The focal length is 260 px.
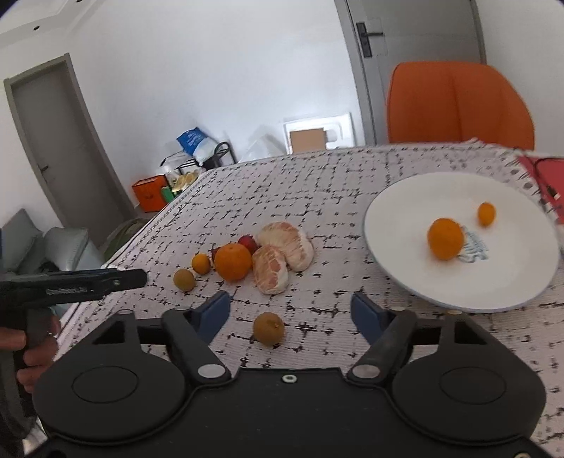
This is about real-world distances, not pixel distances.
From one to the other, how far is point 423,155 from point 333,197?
19.5cm

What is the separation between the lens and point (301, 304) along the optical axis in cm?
23.7

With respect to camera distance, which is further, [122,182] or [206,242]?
[122,182]

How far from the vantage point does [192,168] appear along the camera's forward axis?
1968mm

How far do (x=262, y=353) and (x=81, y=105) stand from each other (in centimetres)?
302.3

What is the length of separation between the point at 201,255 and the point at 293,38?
1.616 meters

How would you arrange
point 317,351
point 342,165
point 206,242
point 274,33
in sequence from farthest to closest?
point 274,33
point 342,165
point 206,242
point 317,351

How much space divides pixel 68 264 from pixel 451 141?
1.871 m

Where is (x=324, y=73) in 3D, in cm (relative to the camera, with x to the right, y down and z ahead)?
(22.1, -100.2, 143.1)

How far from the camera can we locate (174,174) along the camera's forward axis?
6.651ft

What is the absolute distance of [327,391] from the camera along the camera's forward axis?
1.99 inches

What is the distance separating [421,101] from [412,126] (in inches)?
3.36

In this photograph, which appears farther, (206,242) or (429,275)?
(206,242)

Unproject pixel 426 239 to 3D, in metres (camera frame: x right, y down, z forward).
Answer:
(0.143, 0.008, 0.248)

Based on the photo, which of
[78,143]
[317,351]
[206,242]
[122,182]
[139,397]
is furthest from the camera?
[122,182]

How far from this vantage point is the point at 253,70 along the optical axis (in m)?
1.535

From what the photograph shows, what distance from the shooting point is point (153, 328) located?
78 mm

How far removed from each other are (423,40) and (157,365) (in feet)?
5.774

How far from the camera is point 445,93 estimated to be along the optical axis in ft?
1.885

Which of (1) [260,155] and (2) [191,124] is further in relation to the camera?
(2) [191,124]

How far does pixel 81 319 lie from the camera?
28.8 centimetres

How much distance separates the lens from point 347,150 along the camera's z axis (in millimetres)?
501

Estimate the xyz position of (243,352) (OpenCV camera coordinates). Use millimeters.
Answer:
(-39, 103, 208)
